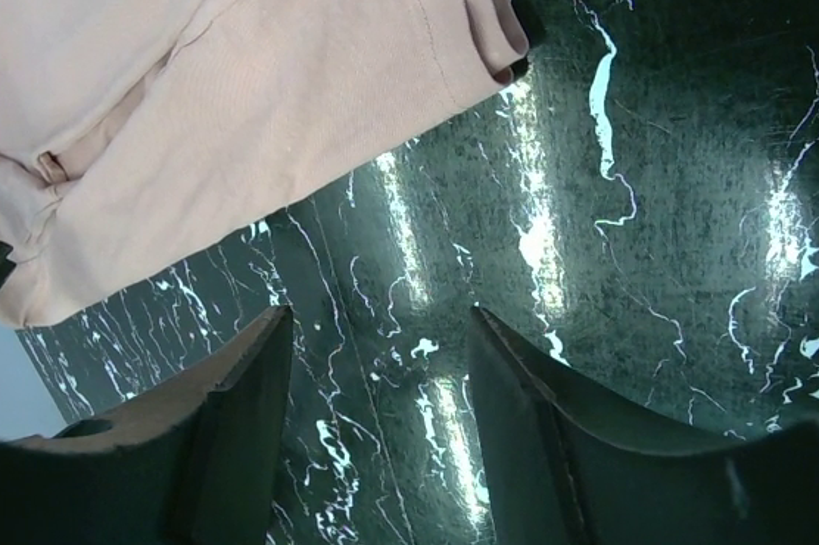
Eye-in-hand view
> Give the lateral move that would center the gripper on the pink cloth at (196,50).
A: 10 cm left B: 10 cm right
A
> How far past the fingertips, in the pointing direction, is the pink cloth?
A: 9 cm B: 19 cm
B
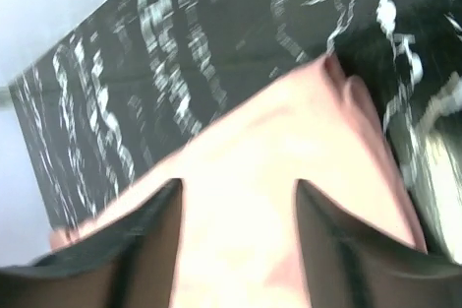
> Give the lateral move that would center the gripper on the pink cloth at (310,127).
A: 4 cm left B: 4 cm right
B
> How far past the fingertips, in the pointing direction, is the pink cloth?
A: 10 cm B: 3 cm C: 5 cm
C
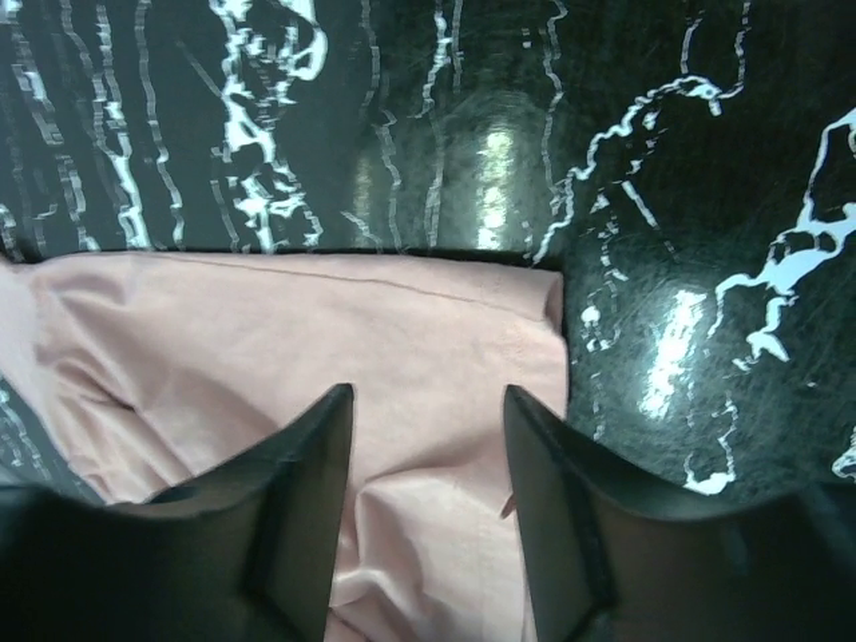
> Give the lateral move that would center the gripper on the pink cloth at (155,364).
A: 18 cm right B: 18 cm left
B
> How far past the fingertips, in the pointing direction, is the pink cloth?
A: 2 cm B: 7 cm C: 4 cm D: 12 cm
D
